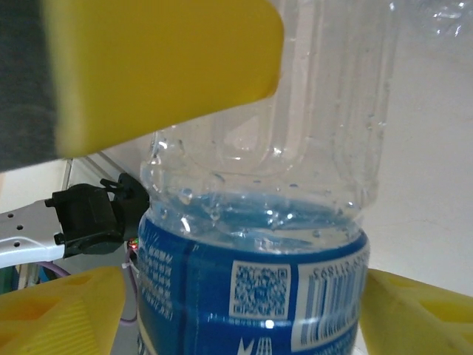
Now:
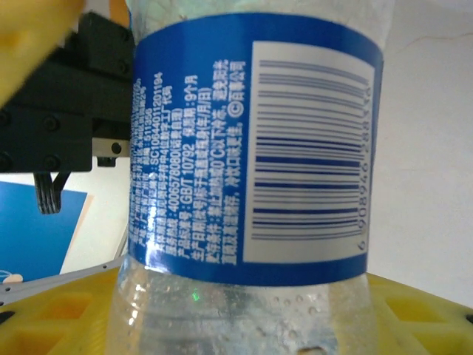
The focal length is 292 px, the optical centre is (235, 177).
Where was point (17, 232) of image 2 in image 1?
out of view
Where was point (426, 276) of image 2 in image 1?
[382, 192]
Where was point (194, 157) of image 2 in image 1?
out of view
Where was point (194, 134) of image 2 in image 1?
out of view
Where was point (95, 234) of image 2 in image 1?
[26, 188]
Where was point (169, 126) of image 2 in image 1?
out of view
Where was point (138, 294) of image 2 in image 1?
moved
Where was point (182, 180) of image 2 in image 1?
out of view
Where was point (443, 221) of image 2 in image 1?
[402, 125]
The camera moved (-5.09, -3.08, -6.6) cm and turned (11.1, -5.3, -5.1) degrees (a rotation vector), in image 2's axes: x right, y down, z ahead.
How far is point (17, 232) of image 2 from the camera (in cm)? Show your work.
Same point in image 1: out of view, so can't triangulate
Estimated depth ≈ 58.5 cm
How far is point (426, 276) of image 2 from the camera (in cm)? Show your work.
Same point in image 1: (382, 192)
Lens distortion: small
Without the rotation = (382, 192) rotated by (-11.1, 5.3, 5.1) degrees = (419, 268)
Disparity in y = 268 - 276 = -8 px, too small to triangulate
Estimated depth ≈ 31.1 cm
